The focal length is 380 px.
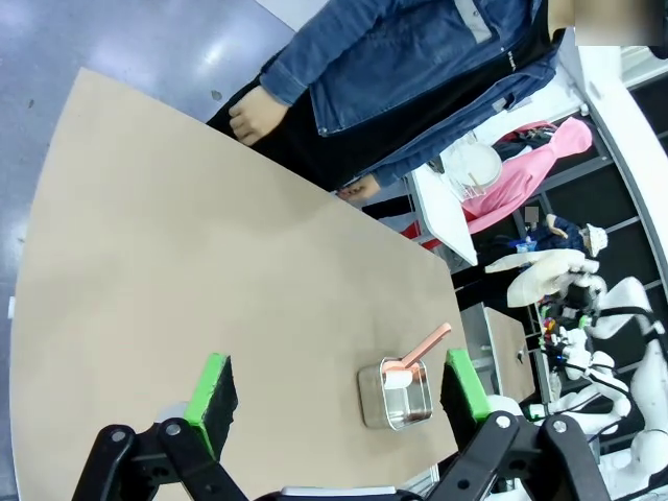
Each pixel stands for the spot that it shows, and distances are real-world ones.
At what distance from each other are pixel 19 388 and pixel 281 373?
13.29 inches

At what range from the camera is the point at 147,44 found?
1.476 meters

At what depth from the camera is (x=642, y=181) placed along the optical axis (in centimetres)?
331.9

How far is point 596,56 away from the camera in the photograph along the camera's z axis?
322.0cm

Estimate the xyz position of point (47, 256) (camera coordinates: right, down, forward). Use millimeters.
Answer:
(-279, 0, 296)

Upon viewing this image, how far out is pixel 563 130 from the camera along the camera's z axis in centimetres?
204.7

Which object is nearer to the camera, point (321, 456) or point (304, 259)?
point (321, 456)

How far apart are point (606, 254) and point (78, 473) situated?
4.922 metres

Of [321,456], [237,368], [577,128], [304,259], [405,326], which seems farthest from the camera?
[577,128]

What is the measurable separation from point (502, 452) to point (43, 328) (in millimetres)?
365

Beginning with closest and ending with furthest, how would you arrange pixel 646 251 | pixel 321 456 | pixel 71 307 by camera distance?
1. pixel 71 307
2. pixel 321 456
3. pixel 646 251

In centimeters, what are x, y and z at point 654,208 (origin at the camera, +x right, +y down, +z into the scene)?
(367.9, -55.0, 318.4)

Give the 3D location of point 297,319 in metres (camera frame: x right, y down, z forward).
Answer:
(-0.053, 0.096, 0.565)

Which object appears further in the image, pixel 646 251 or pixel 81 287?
pixel 646 251

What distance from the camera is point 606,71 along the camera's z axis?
11.187 feet

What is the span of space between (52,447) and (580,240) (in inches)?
131.13

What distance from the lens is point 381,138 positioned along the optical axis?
0.657 metres

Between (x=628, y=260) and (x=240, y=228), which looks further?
(x=628, y=260)

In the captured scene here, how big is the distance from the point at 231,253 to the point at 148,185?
0.476 ft

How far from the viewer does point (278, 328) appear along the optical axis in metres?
0.526

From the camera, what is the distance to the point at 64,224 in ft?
1.047

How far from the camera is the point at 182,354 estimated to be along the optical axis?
39.0 cm

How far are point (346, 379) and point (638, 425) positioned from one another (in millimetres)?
4469
